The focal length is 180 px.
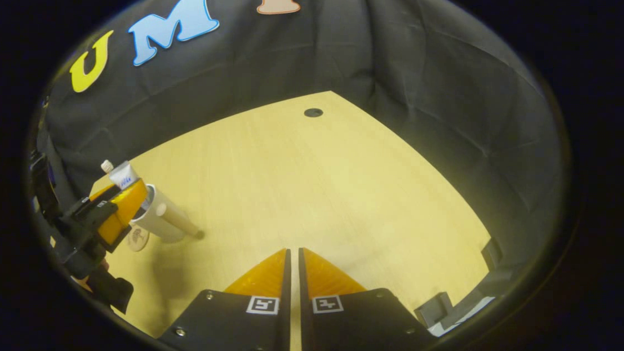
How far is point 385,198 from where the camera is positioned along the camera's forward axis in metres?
0.30

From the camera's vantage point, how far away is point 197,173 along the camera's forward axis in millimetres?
372

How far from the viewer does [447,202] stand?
0.28 m

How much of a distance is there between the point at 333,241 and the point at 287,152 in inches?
9.75

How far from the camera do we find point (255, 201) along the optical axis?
1.025 feet

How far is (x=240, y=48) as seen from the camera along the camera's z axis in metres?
0.43

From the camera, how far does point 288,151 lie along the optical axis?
15.92 inches

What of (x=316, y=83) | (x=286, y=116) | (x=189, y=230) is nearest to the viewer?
(x=189, y=230)

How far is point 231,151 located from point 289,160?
0.16 metres

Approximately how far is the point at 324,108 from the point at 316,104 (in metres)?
0.05

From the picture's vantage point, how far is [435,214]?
0.26m

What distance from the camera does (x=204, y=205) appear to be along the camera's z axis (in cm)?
30.6

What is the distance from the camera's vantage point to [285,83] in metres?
0.62

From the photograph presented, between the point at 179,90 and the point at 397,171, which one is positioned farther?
the point at 179,90

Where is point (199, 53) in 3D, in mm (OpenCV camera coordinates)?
(-367, -475, 365)

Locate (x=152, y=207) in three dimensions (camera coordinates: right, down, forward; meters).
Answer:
(-0.236, 0.055, 0.181)

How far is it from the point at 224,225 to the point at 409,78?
0.68 metres

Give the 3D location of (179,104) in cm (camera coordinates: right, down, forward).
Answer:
(-48.3, -30.4, 47.2)

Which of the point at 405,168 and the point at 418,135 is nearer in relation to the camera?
the point at 405,168

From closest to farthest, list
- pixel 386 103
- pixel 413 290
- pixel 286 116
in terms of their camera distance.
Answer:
pixel 413 290 < pixel 286 116 < pixel 386 103

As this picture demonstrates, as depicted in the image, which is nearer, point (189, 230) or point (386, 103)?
point (189, 230)

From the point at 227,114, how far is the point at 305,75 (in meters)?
0.37

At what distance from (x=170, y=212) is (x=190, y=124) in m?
0.54
